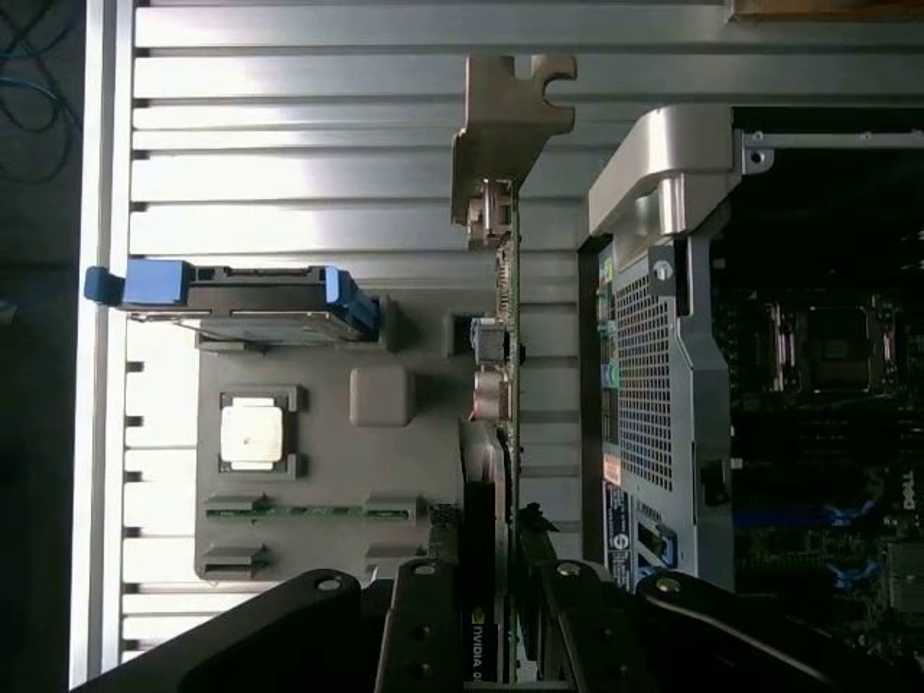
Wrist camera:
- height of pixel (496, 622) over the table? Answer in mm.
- About 269 millimetres.
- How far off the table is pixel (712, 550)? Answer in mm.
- About 155 millimetres.
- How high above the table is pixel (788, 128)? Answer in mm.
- About 155 millimetres.
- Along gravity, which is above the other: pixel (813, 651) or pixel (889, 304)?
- Pixel (813, 651).
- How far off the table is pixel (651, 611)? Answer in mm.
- About 309 millimetres.
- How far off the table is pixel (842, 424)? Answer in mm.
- About 0 millimetres.
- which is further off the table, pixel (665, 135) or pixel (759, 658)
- Pixel (759, 658).
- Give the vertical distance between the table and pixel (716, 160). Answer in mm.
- About 158 millimetres.
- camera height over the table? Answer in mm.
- About 410 millimetres.
